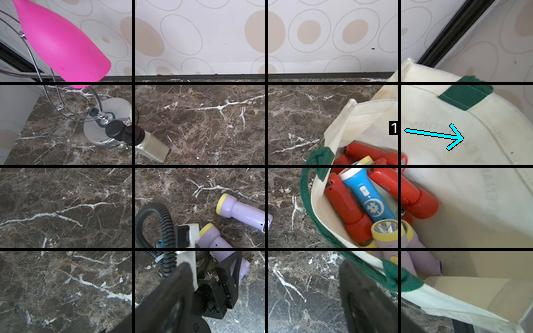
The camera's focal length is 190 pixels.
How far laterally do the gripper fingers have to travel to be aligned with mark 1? About 0.285 meters to the right.
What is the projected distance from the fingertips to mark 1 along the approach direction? Roughly 0.200 meters ahead of the tips.
